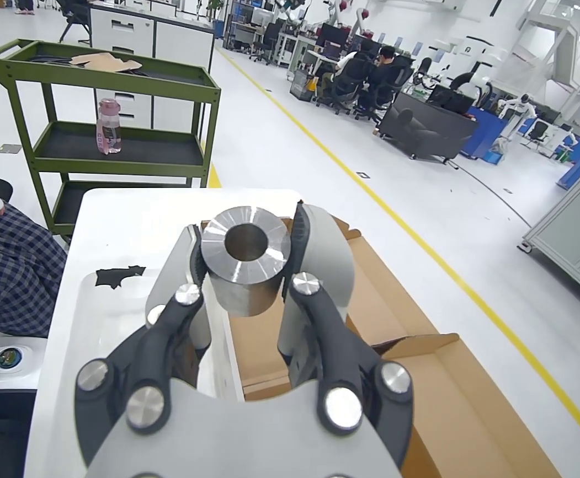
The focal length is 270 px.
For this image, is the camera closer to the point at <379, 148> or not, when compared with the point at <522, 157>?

yes

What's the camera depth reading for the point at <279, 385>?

~0.35 m

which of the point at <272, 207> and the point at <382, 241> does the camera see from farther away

the point at <382, 241>

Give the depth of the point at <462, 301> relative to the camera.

~1.68 m

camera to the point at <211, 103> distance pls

~0.89 m

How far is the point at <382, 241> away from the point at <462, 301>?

~0.58 m

